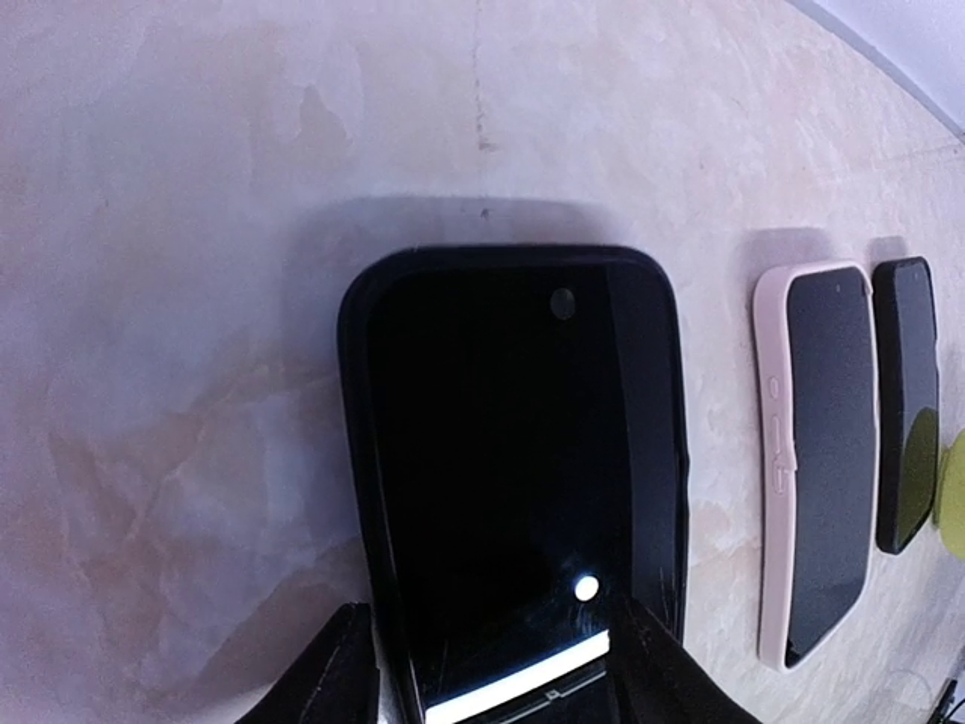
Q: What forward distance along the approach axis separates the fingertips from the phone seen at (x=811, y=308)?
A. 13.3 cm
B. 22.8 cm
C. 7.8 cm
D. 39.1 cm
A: C. 7.8 cm
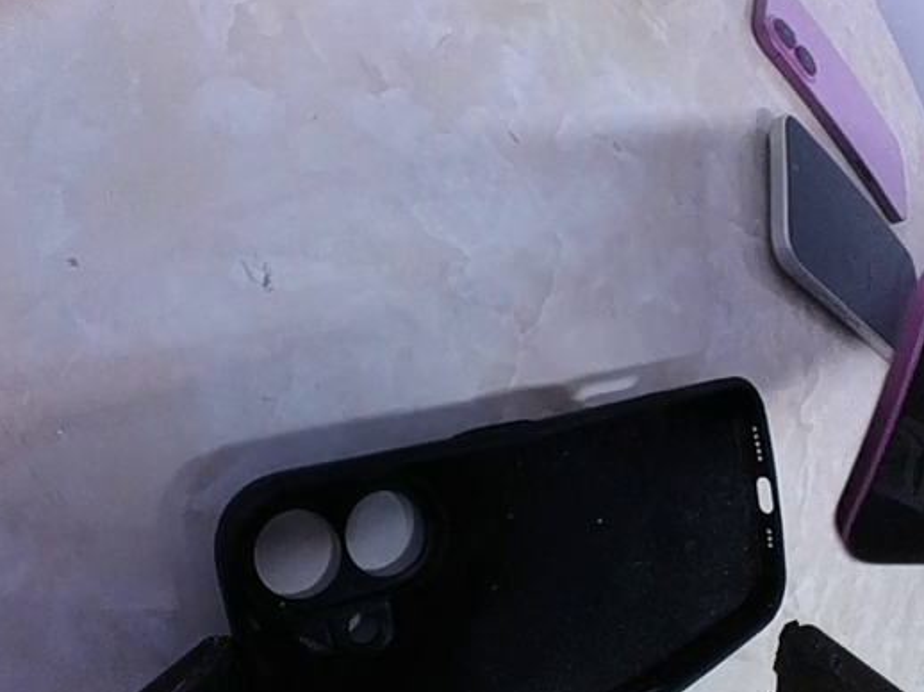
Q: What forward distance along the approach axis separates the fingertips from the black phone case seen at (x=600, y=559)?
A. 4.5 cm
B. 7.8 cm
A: A. 4.5 cm
